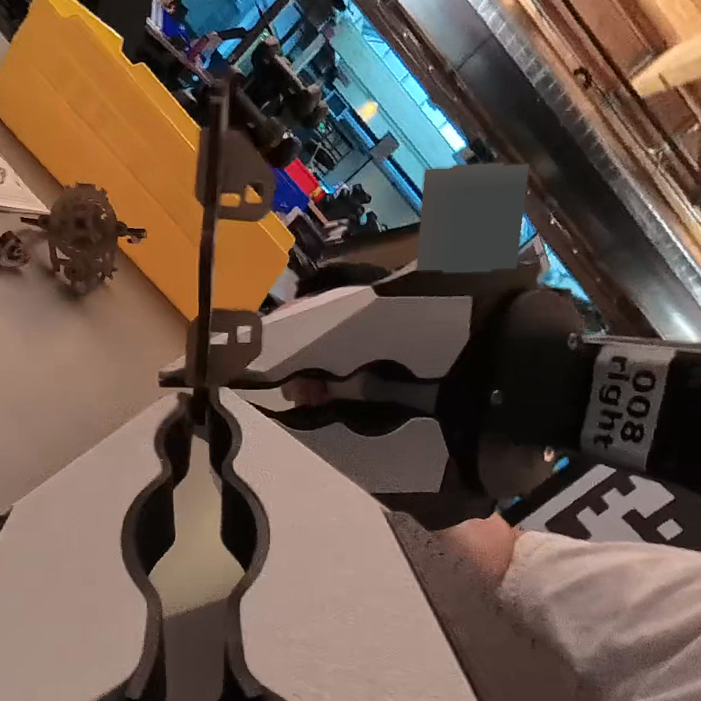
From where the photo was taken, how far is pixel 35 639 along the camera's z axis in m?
0.065

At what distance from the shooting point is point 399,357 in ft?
0.650

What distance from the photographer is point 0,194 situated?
399 millimetres

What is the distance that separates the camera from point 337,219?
4.362 meters

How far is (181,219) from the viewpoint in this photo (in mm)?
535
